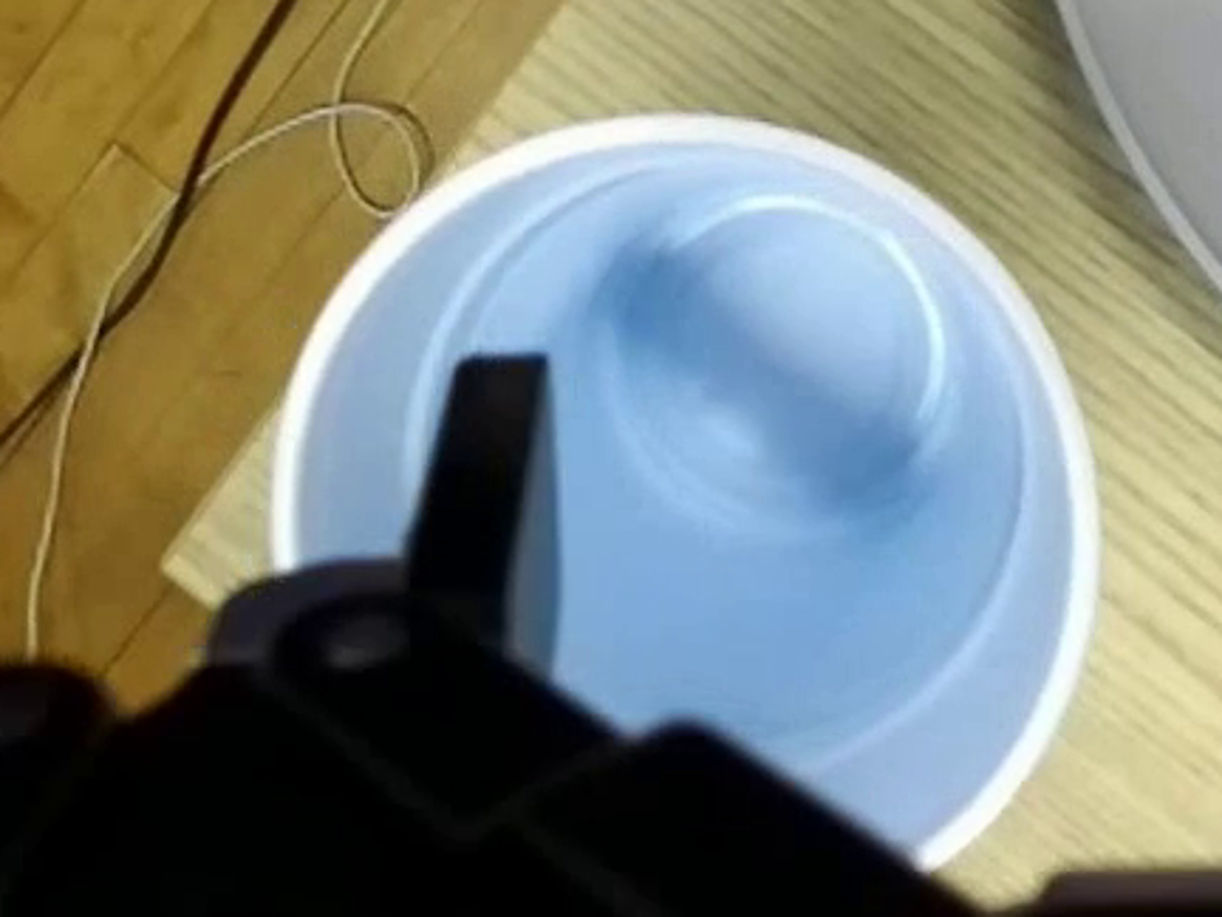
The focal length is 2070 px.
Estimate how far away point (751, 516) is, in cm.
33.5
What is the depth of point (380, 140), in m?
1.080
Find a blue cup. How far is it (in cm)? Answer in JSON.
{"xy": [824, 451], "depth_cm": 33.8}
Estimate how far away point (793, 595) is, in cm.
31.3
